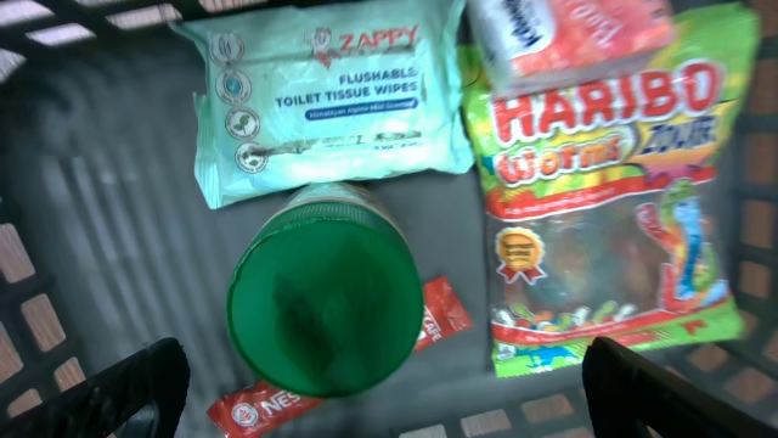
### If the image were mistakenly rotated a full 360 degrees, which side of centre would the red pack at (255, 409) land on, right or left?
Left

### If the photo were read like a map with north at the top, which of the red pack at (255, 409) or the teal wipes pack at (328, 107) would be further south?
The red pack

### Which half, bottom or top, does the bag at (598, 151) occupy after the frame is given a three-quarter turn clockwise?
Top

